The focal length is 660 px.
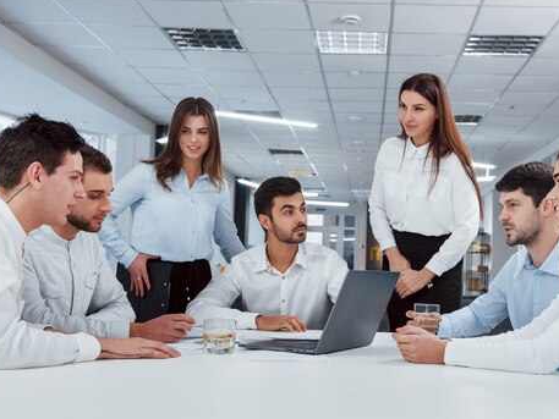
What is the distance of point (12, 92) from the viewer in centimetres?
741

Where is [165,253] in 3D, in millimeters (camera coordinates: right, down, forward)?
(-498, 193, 2917)

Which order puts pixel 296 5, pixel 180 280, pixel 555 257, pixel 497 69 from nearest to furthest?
pixel 555 257
pixel 180 280
pixel 296 5
pixel 497 69

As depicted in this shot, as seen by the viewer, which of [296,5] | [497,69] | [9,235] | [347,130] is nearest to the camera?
[9,235]

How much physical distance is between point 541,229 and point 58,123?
1.66 metres

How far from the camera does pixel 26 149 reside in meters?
1.70

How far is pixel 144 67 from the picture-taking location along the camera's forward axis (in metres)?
7.24

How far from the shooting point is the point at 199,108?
112 inches

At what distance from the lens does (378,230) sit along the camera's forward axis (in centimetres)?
263

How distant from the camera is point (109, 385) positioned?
122 cm

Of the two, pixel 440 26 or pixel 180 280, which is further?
pixel 440 26

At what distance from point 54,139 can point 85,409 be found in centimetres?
90

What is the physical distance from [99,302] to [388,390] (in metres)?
1.42

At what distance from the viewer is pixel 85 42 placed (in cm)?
645

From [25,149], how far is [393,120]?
7883 millimetres

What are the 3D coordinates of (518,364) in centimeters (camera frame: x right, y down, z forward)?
(52, 34, 142)

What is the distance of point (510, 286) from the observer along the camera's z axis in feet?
7.77

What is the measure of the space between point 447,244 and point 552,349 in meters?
1.01

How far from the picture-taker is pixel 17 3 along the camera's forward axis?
5.53 metres

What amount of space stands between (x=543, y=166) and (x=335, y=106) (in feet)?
20.5

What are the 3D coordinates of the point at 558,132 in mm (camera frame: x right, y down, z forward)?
(4128, -1140, 9560)

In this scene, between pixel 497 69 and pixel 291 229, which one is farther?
pixel 497 69

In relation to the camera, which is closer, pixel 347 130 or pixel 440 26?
pixel 440 26
